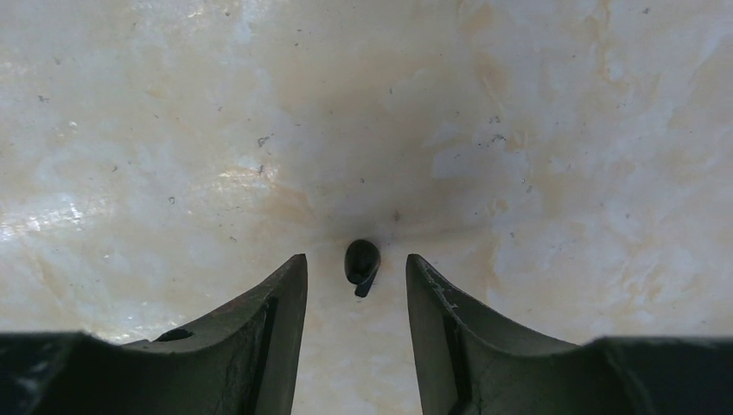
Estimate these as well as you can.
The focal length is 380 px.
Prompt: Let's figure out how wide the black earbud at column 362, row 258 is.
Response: 1.4 cm

